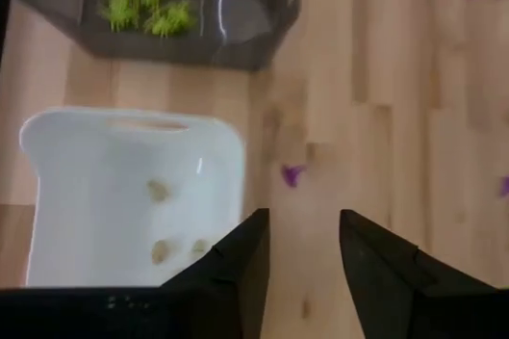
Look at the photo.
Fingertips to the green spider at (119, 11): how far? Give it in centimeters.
28 cm.

